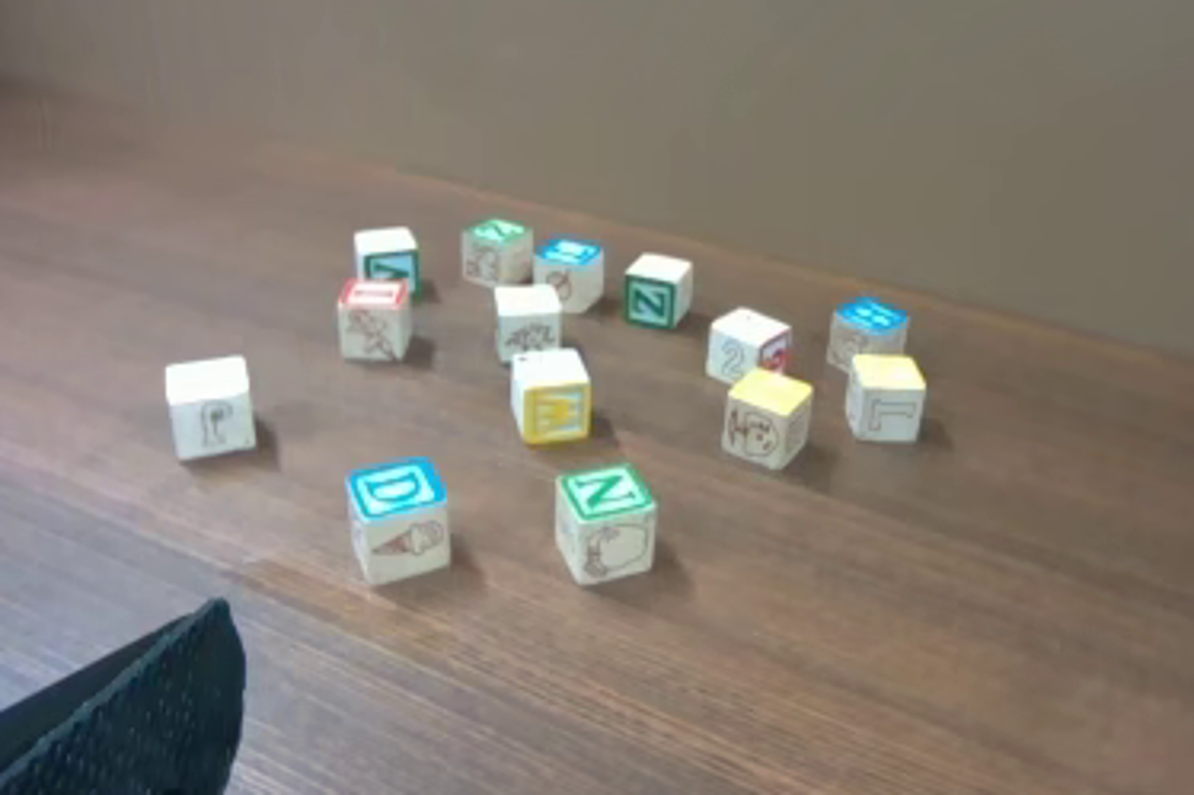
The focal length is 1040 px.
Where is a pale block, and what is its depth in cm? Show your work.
Location: (202, 384)
Opposite edges: (204, 360), (217, 452)
Apparent size = sqrt((217 - 204)^2 + (452 - 360)^2) = 93 px
Actual size: about 3.9 cm
Distance = focal length * actual size / apparent size = 1040 * 3.9 / 93 = 43.6 cm
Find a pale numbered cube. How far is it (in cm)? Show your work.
Location: (394, 486)
Opposite edges: (393, 465), (405, 576)
Apparent size = sqrt((405 - 393)^2 + (576 - 465)^2) = 112 px
Actual size: about 4.0 cm
Distance = focal length * actual size / apparent size = 1040 * 4.0 / 112 = 37.1 cm
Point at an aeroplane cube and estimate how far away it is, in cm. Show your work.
Location: (770, 400)
Opposite edges: (757, 460), (778, 374)
Apparent size = sqrt((778 - 757)^2 + (460 - 374)^2) = 89 px
Actual size: about 4.0 cm
Distance = focal length * actual size / apparent size = 1040 * 4.0 / 89 = 46.7 cm
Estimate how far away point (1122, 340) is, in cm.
61.0
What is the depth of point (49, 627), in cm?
33.7
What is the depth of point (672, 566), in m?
0.392
